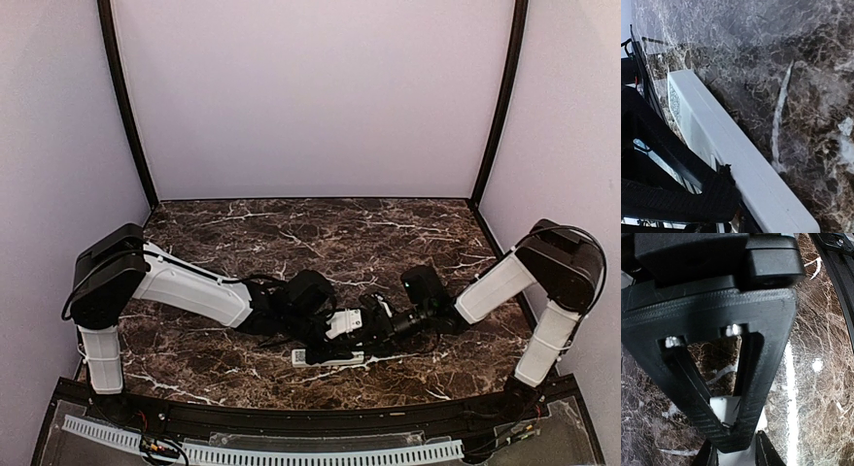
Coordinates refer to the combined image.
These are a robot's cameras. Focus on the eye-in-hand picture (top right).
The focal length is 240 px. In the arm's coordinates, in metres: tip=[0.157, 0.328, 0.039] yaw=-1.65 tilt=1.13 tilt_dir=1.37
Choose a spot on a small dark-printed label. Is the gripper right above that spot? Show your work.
Small dark-printed label: at (672, 99)
Spot straight below the gripper: (779, 202)
Gap right in the image: about -0.097 m
Gap up in the image: about 0.025 m
Image right, in the arm's axes = (cos(yaw), sin(yaw)) = (cos(-1.65), sin(-1.65)) = (-0.079, -0.997)
Image up, in the arm's axes = (-sin(yaw), cos(yaw)) = (0.997, -0.079)
Move = gap right * image right + gap up * image up = -0.097 * (-0.079, -0.997) + 0.025 * (0.997, -0.079) = (0.033, 0.095) m
New position = tip + move = (0.157, 0.328) + (0.033, 0.095) = (0.190, 0.423) m
Distance to move = sqrt(0.033^2 + 0.095^2) = 0.101 m
Lined up (within 0.02 m)? 0.101 >= 0.02, so no
